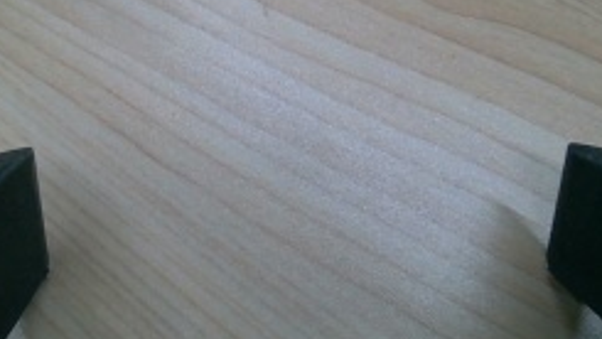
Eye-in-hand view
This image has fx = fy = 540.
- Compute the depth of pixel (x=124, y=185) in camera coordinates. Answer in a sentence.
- From the viewpoint of this photo, pixel (x=124, y=185) is 5.0 in away.
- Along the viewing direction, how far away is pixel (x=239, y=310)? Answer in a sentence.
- The camera is separated from pixel (x=239, y=310) by 4.7 in.
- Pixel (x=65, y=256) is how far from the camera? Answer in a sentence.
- Pixel (x=65, y=256) lies at roughly 4.7 in from the camera.
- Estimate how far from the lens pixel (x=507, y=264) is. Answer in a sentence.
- Relative to the camera, pixel (x=507, y=264) sits at a depth of 5.0 in.
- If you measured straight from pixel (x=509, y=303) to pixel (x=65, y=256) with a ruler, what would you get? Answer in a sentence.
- Pixel (x=509, y=303) and pixel (x=65, y=256) sit about 3.9 in from each other.
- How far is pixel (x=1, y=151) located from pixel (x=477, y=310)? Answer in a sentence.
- The distance from pixel (x=1, y=151) to pixel (x=477, y=310) is 4.7 in.
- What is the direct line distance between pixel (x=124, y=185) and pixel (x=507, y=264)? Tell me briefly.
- Straight-line distance, pixel (x=124, y=185) to pixel (x=507, y=264): 3.5 in.
